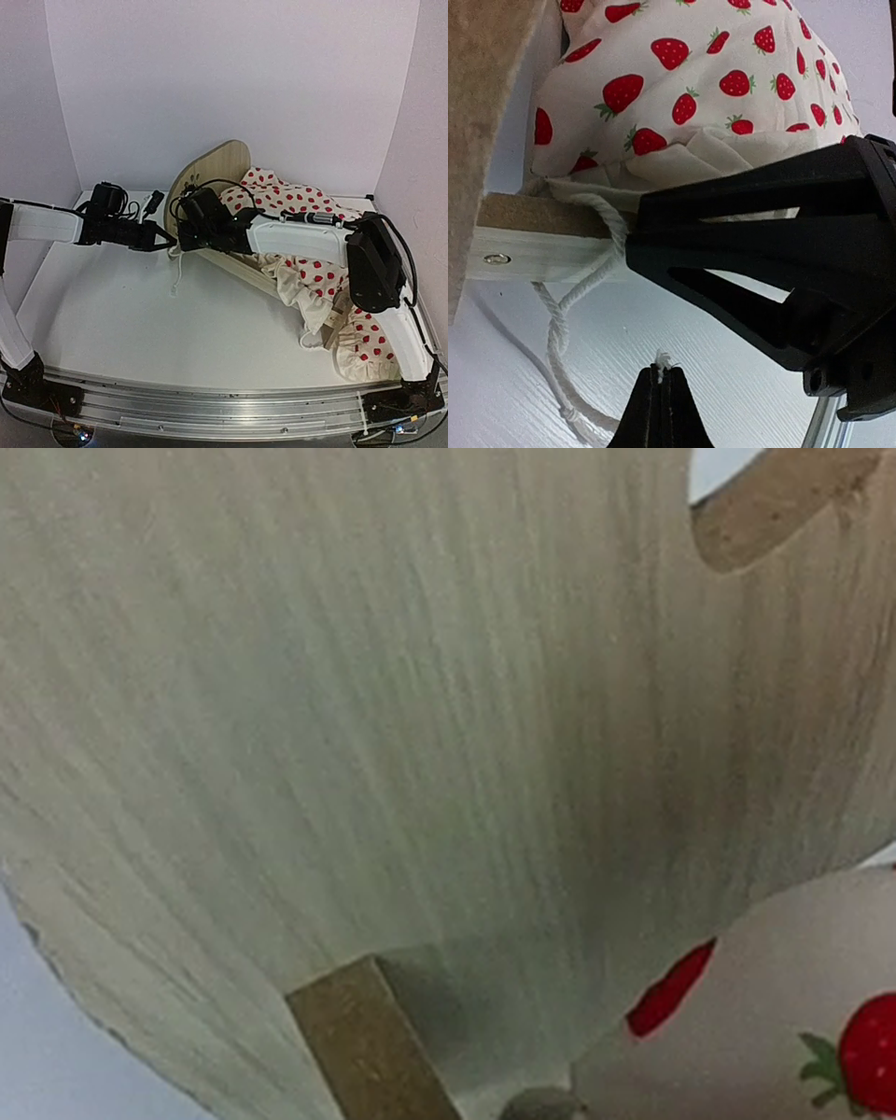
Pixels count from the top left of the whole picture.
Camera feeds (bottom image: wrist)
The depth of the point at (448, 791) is one hundred millimetres.
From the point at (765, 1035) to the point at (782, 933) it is eleven millimetres.
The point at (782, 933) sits ninety-nine millimetres from the camera.
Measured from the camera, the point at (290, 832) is ninety-four millimetres away.
